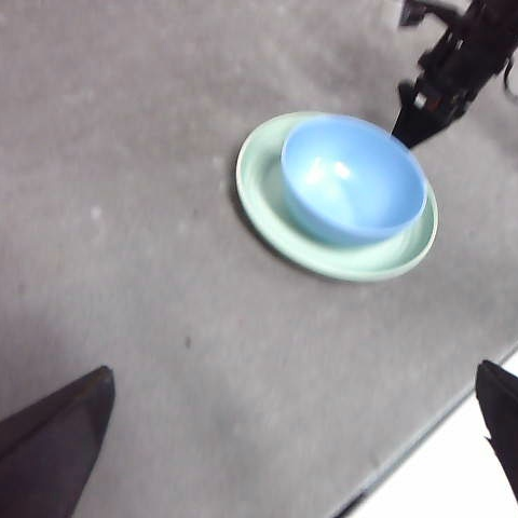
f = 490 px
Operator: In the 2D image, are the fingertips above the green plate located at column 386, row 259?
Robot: no
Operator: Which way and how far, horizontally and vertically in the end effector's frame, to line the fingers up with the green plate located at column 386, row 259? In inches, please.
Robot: right by 3.3 / down by 3.6
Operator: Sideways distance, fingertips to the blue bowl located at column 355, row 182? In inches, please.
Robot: right by 2.3
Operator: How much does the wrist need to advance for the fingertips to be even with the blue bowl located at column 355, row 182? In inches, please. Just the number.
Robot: 15.5
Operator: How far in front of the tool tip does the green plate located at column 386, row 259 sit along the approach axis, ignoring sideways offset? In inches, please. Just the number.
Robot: 12.9
